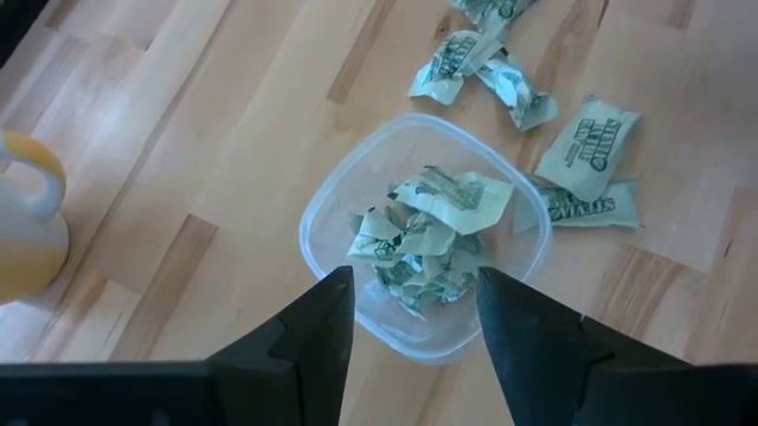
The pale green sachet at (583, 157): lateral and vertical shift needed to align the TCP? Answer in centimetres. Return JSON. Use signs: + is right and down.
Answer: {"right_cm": 9.0, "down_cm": -1.8}
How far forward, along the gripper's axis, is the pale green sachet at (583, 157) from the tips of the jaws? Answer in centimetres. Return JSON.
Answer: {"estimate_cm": 9.2}
